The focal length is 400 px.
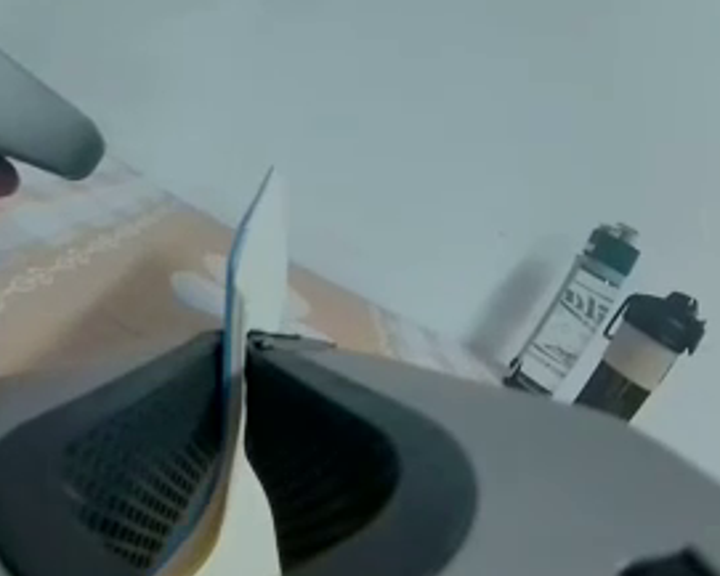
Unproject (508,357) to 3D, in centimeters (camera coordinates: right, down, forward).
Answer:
(23.9, 11.7, 69.8)

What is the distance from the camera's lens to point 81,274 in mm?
261

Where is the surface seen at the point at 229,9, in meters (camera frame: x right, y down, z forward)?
(-0.170, -0.391, 0.453)

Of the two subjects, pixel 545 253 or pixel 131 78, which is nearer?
pixel 131 78

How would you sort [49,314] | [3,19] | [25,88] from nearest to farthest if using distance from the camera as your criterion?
1. [25,88]
2. [49,314]
3. [3,19]

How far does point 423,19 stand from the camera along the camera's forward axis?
49.9cm

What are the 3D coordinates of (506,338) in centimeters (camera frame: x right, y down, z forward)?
(23.1, 8.6, 68.7)

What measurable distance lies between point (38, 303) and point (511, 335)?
64.9 centimetres

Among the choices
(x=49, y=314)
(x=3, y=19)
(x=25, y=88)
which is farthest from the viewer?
(x=3, y=19)

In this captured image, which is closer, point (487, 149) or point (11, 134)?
point (11, 134)

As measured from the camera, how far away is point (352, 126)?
21.19 inches

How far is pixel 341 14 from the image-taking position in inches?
18.90

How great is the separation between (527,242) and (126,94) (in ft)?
2.158

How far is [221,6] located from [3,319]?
51.0 cm

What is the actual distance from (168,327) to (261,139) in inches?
13.41

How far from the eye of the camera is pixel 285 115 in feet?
1.706

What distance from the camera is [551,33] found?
1.744 feet

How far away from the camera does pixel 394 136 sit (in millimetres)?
552

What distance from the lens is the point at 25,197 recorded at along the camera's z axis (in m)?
0.279

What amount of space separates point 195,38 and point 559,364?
68.7 cm

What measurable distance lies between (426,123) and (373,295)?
262 mm

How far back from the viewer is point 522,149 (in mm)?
586

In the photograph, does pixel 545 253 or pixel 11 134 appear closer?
pixel 11 134
